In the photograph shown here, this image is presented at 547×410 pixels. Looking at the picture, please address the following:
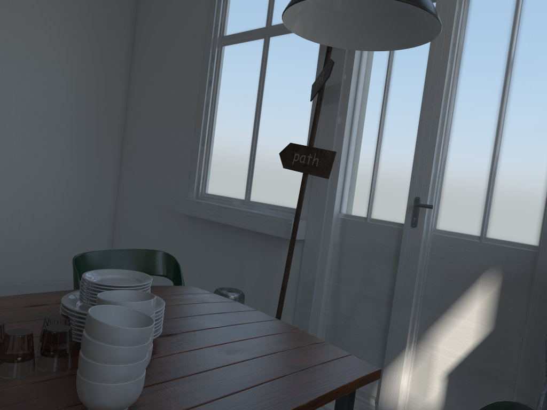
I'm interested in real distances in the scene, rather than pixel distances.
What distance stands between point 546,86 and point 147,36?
158 inches

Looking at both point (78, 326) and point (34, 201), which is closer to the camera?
point (78, 326)

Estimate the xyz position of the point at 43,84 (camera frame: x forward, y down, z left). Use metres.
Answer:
(4.68, -1.28, 2.28)

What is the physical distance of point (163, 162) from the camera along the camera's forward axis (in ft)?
15.3

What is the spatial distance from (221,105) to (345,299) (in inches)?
81.2

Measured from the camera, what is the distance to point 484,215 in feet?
8.10

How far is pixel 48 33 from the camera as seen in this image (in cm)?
465

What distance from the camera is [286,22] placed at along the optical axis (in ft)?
6.69

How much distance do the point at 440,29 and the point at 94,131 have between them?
163 inches

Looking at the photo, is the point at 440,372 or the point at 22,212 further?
the point at 22,212

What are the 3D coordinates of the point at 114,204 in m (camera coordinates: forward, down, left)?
(5.36, -0.10, 1.80)

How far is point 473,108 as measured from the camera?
256 cm

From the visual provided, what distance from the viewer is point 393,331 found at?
275 cm

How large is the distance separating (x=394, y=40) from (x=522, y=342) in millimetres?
1579

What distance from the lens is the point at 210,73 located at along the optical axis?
4209mm

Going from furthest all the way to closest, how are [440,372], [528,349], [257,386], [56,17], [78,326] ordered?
[56,17], [440,372], [528,349], [78,326], [257,386]

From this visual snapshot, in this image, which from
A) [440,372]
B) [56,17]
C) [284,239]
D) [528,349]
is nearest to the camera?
[528,349]

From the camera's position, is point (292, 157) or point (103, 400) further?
point (292, 157)

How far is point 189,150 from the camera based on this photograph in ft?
14.3

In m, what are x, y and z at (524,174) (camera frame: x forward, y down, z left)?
(2.36, -0.20, -1.25)

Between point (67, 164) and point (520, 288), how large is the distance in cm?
435

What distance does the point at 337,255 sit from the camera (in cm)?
315

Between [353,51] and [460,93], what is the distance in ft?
2.61
